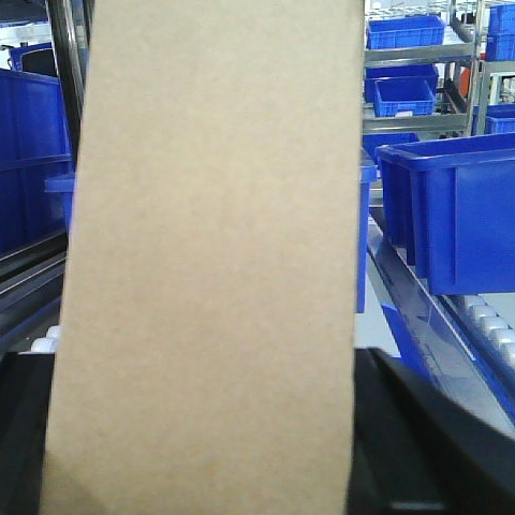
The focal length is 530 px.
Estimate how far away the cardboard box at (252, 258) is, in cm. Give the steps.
Real size ≈ 4.5 cm
Endpoints: (68, 253), (356, 261)
Size in pixels = √((356 - 68)² + (261 - 253)²) = 288 px
Distance = focal length × real size / size in pixels = 530 × 4.5 / 288 = 8.3 cm
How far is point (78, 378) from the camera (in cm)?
8.2
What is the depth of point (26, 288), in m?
0.692
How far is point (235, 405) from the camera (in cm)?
8.2
